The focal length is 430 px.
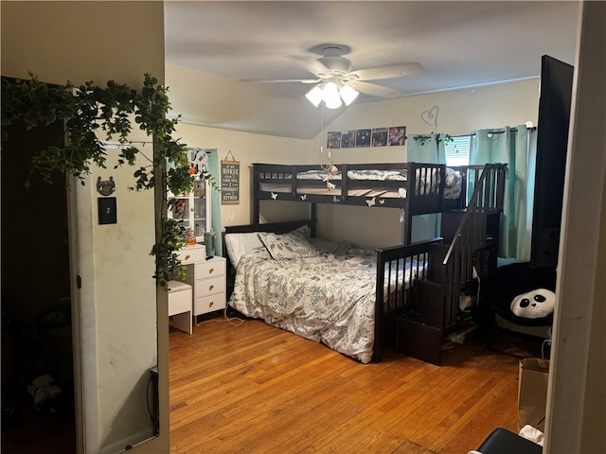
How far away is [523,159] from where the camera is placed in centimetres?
392

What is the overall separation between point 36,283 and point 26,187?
0.98 feet

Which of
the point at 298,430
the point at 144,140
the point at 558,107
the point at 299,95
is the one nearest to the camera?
the point at 558,107

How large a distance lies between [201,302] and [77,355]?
108 inches

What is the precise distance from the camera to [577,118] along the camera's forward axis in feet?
1.62

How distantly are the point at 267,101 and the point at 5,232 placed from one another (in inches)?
145

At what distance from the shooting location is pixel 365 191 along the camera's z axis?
13.1 ft

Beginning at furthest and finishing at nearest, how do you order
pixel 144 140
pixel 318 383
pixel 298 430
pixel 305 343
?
1. pixel 305 343
2. pixel 318 383
3. pixel 298 430
4. pixel 144 140

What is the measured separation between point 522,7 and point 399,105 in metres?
2.61

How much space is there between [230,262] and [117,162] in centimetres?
323

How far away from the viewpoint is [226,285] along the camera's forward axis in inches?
182

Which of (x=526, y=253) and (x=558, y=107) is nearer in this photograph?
(x=558, y=107)

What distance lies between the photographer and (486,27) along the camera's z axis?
2576mm

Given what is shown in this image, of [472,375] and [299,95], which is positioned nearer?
[472,375]

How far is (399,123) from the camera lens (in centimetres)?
488

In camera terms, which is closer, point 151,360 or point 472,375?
point 151,360

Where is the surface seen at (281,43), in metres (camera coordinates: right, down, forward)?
(-0.14, -1.23, 2.88)

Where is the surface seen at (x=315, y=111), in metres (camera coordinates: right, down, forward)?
(0.15, -1.40, 5.20)

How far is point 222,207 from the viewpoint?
4816 millimetres

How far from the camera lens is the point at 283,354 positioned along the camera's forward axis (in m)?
3.59

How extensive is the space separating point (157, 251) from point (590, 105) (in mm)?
1455

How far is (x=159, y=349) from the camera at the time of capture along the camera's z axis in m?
1.67

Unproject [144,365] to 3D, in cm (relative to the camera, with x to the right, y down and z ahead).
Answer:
(-60, 53, 163)
